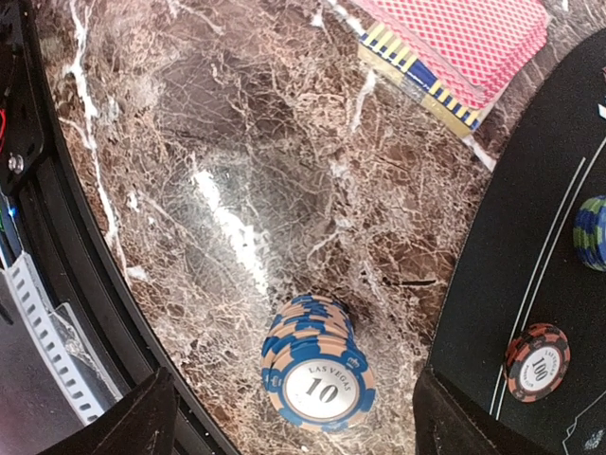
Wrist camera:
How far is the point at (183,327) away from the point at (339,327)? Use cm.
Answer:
Around 9.6 cm, point to point.
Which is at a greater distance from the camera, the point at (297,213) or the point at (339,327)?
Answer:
The more distant is the point at (297,213).
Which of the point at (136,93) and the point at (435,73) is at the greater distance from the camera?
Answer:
The point at (136,93) sits farther back.
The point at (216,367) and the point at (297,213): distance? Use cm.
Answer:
Around 9.8 cm.
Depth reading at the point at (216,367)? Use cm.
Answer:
I'd estimate 16.9 cm.
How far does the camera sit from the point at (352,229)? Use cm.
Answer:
About 15.1 cm.
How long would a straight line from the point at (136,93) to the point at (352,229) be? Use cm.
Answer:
Approximately 14.6 cm.
